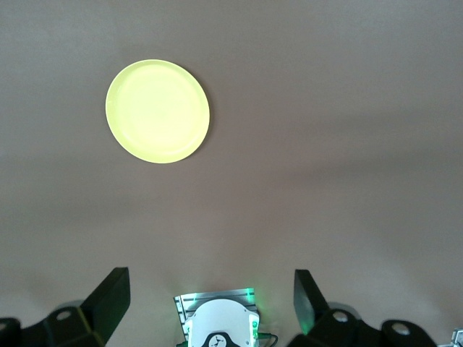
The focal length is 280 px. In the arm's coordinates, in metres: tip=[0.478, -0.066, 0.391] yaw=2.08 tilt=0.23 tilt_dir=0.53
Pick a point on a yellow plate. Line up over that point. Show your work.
Yellow plate: at (156, 103)
Where the gripper would land: (224, 135)
Error right in the image ≈ -0.120 m
Error up in the image ≈ 0.061 m
Image right, in the arm's axes = (cos(yaw), sin(yaw)) = (cos(2.08), sin(2.08)) = (-0.487, 0.873)
Image up, in the arm's axes = (-sin(yaw), cos(yaw)) = (-0.873, -0.487)
Move = error right × image right + error up × image up = -0.120 × (-0.487, 0.873) + 0.061 × (-0.873, -0.487) = (0.005, -0.134) m
Goal = tip + move = (0.478, -0.066) + (0.005, -0.134) = (0.483, -0.200) m
Length of the move = √(0.005² + (-0.134)²) = 0.134 m
Lined up before moving (within 0.02 m)? 0.134 ≥ 0.02, so no
